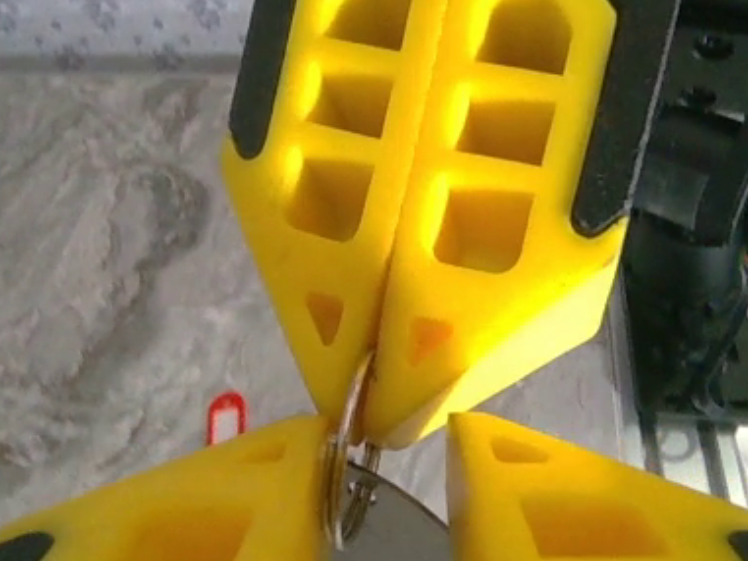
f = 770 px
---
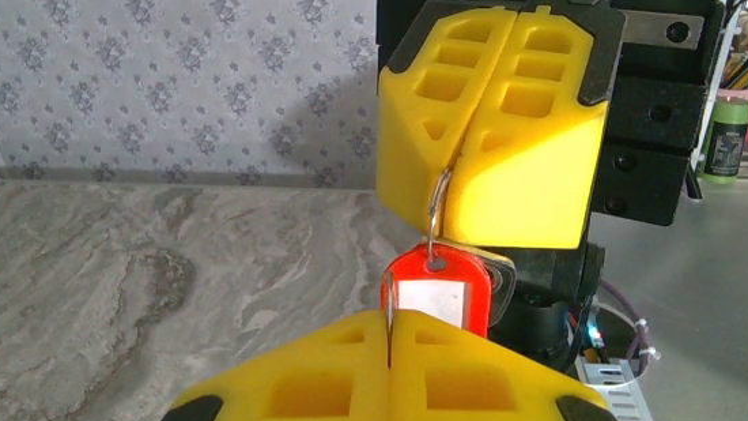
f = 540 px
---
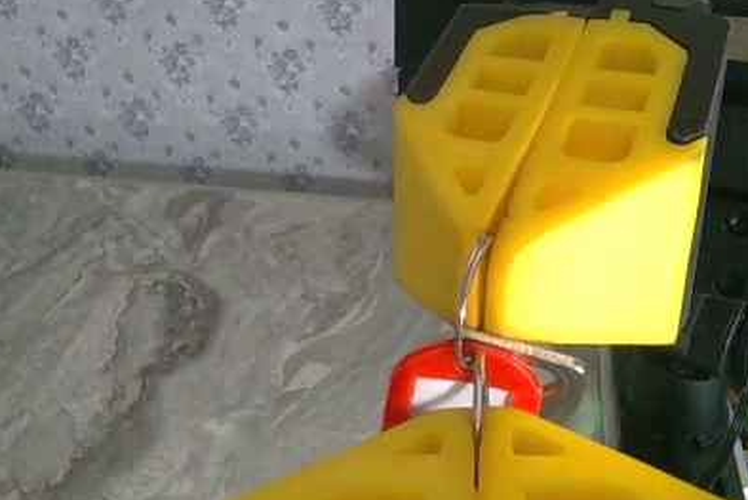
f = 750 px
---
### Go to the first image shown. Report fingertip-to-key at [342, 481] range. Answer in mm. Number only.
8

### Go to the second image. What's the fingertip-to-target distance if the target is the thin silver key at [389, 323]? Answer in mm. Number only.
12

